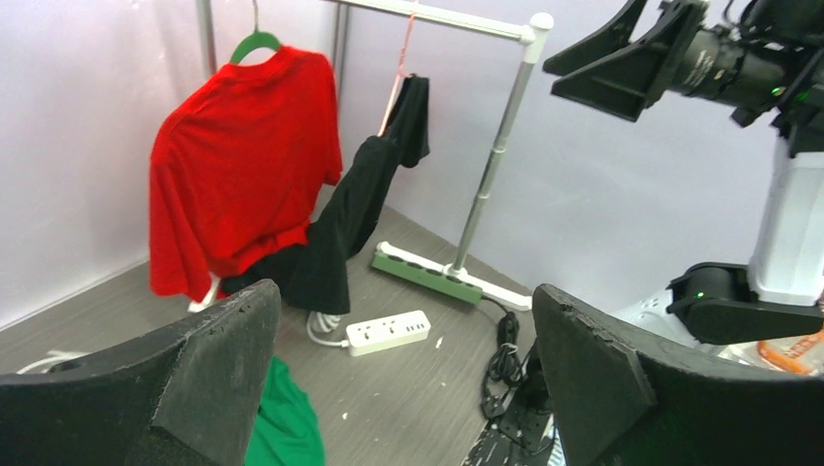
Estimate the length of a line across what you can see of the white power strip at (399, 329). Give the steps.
Physical span ≈ 15.9 cm
Endpoints: (348, 341), (428, 323)
Apparent span = √((428 − 348)² + (341 − 323)²) = 82 px
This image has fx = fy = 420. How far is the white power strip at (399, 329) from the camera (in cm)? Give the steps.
Distance from the camera = focal length × physical span ÷ apparent span = 420 × 15.9 ÷ 82 = 81.4 cm
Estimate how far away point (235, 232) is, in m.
0.736
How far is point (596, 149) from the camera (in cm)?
81.2
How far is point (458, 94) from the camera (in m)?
0.914
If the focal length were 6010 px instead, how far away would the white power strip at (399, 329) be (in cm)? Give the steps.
Distance from the camera = focal length × physical span ÷ apparent span = 6010 × 15.9 ÷ 82 = 1165.4 cm
